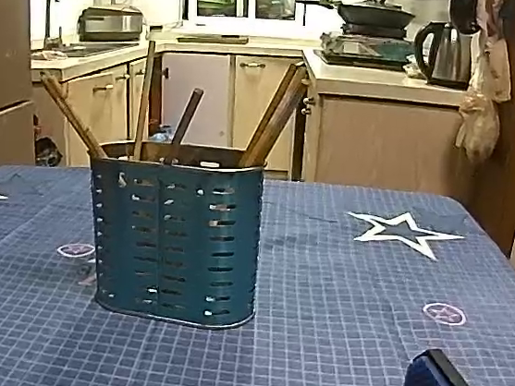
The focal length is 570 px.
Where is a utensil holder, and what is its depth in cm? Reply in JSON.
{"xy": [173, 230], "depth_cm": 46.3}
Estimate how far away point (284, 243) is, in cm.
65.1
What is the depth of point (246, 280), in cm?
47.5
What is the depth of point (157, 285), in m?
0.484
